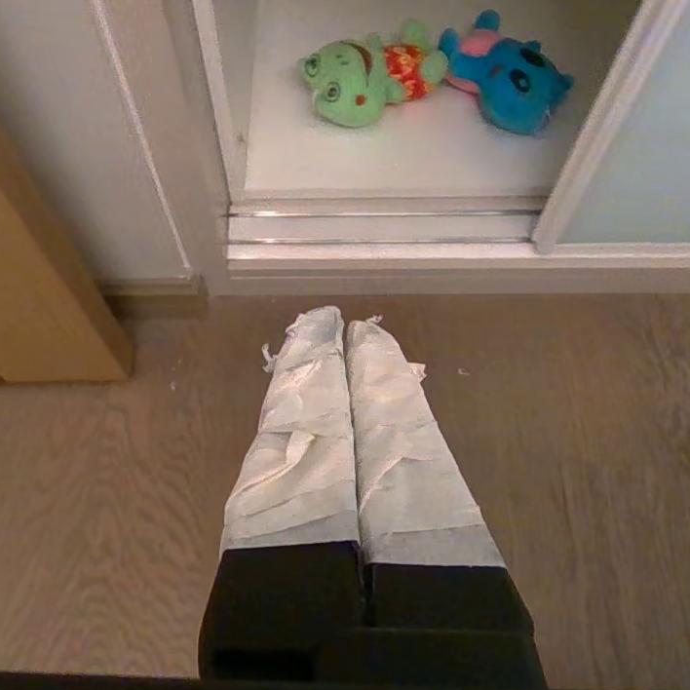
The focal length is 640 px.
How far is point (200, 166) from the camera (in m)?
0.63
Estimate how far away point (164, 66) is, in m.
0.51
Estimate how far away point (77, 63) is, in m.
0.50
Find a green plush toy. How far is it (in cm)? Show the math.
Position in the image: (365, 76)
Opposite edges: (313, 97), (440, 51)
Span in the image = √((440 - 313)² + (97 - 51)²) = 135 px
Physical span ≈ 17.3 cm
Depth = focal length × physical span / span in the image = 640 × 17.3 / 135 = 82.0 cm
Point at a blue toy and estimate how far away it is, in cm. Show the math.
Position in the image: (504, 69)
Opposite edges: (467, 35), (548, 118)
Span in the image = √((548 - 467)² + (118 - 35)²) = 116 px
Physical span ≈ 15.3 cm
Depth = focal length × physical span / span in the image = 640 × 15.3 / 116 = 84.4 cm
